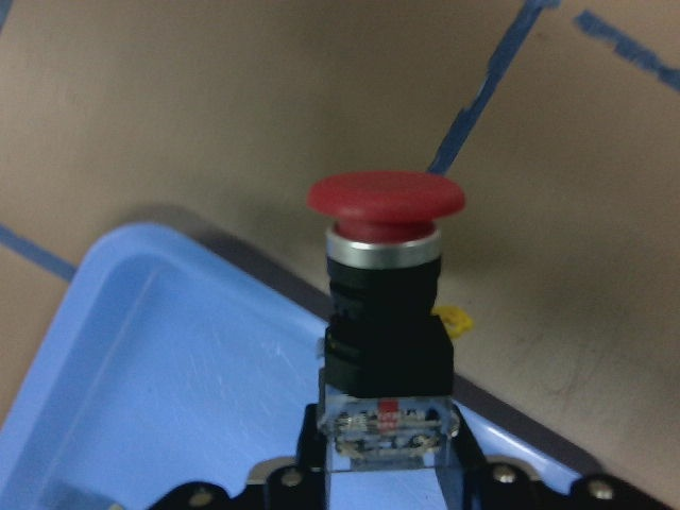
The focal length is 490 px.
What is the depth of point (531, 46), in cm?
25.2
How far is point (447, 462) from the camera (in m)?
0.129
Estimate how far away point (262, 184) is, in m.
0.266
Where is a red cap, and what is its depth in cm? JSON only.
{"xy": [378, 206], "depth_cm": 12.0}
